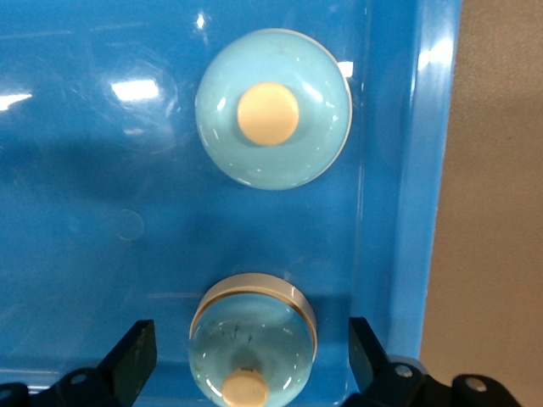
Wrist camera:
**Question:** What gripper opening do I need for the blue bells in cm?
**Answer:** 5.7 centimeters

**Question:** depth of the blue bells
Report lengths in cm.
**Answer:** 10.4 centimeters

